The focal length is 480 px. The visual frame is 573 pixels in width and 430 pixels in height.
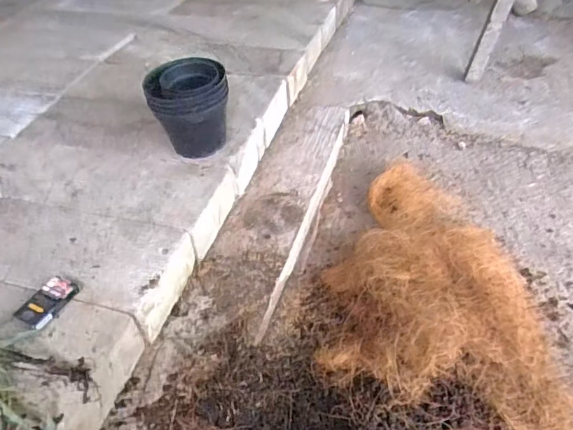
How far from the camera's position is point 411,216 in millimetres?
1088

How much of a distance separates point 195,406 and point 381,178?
0.689m

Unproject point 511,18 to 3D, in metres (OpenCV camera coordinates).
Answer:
(0.760, -0.665, 1.629)

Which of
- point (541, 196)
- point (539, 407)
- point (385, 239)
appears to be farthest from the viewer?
point (541, 196)

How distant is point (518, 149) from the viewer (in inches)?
49.69

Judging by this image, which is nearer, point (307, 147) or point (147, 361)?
point (147, 361)

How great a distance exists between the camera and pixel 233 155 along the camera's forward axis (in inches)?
43.20

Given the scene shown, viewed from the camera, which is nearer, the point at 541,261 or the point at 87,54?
the point at 541,261

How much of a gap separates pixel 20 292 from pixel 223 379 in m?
0.395

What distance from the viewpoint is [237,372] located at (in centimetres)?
79.8

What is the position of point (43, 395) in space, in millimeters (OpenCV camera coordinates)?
(-351, 261, 696)

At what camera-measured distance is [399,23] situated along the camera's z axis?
1.793 meters

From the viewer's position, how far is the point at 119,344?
30.57 inches

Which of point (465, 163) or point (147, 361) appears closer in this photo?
point (147, 361)

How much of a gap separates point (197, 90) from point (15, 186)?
46.1 centimetres

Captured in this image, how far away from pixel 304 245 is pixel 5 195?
0.667m

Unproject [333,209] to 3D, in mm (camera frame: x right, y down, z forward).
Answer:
(116, -13, 1182)

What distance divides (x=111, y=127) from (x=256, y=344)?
2.330ft

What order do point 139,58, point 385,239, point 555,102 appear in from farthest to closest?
point 139,58 > point 555,102 > point 385,239

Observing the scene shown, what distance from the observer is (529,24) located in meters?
1.596

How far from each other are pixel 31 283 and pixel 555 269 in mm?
1034

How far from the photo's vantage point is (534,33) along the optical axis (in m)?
1.585

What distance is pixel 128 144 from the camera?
1176mm
